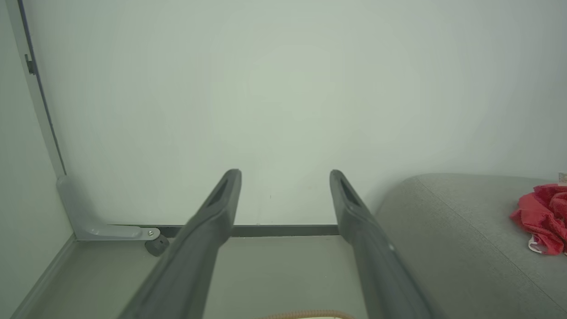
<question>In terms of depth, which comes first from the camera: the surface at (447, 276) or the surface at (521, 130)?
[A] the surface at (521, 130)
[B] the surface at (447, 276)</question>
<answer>B</answer>
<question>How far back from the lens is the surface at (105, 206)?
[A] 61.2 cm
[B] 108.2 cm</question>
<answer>A</answer>
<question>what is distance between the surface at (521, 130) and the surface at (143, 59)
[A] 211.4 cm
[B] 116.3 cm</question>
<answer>B</answer>
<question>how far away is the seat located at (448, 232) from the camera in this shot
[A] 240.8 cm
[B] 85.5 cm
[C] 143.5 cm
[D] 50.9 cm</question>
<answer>D</answer>
